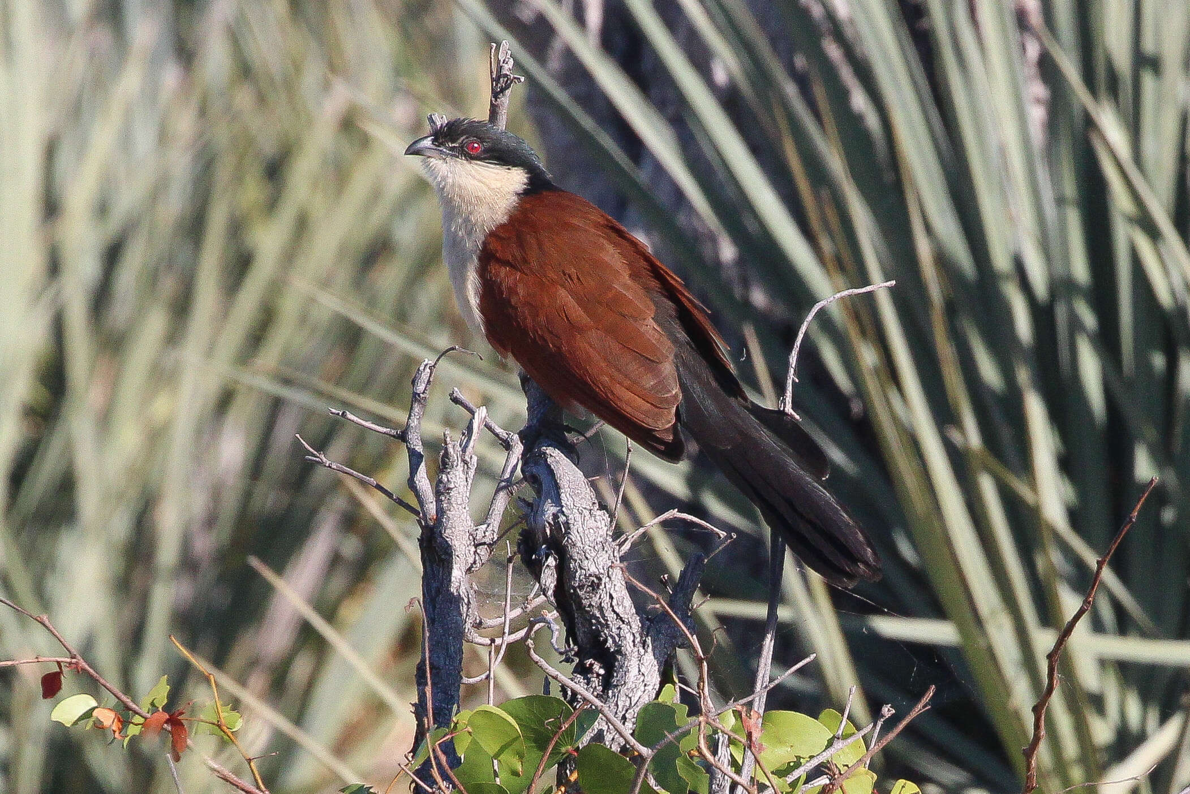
The width of the perched bird at pixel (619, 333) is 9.9 cm.
The distance between the lens and the perched bird at pixel (619, 333) is 90.8 cm.
The actual length of the perched bird at pixel (619, 333) is close to 36.5 cm.
